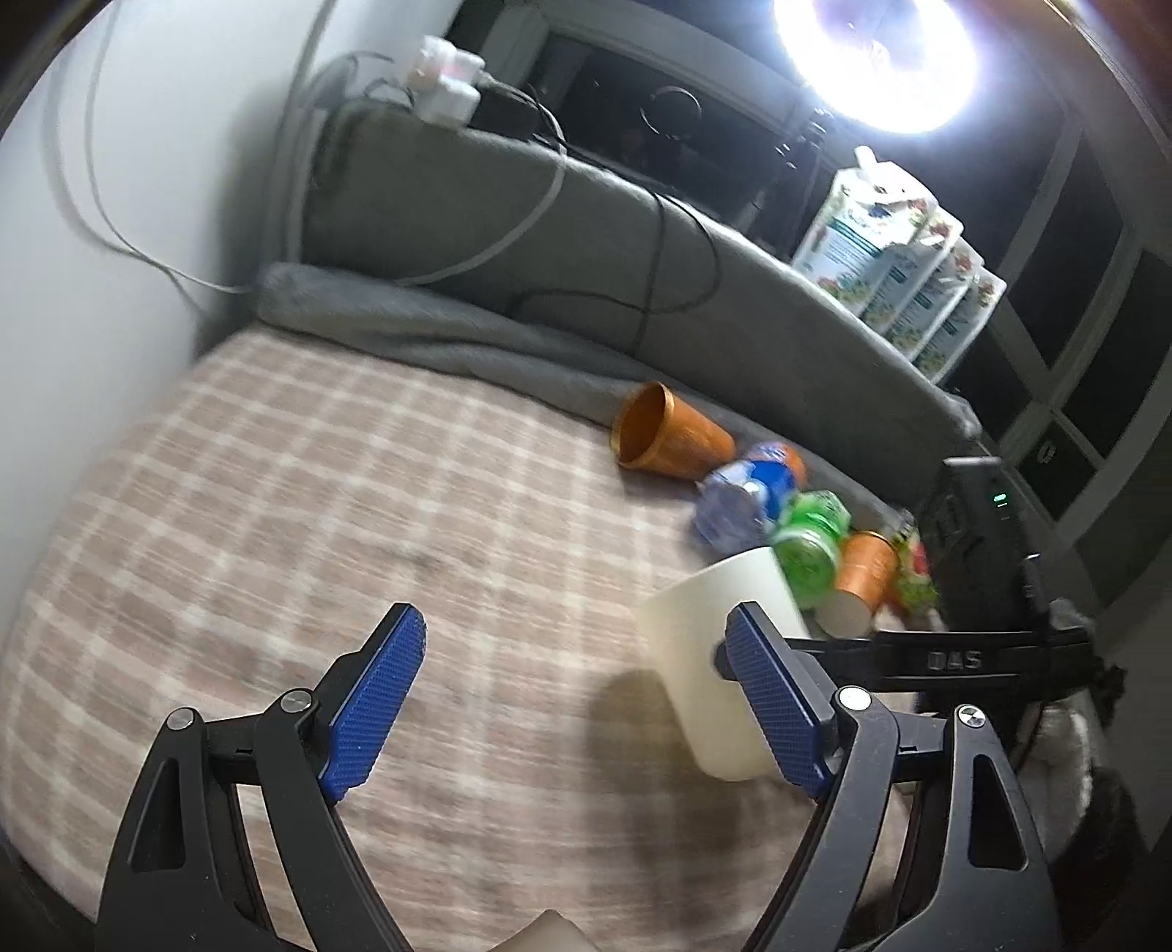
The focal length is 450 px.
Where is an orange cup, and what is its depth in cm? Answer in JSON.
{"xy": [694, 441], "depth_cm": 34.1}
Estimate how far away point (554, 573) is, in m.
0.264
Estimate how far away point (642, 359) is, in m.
0.400
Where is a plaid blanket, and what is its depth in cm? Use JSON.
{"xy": [307, 487], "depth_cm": 22.7}
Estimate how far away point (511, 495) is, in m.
0.294
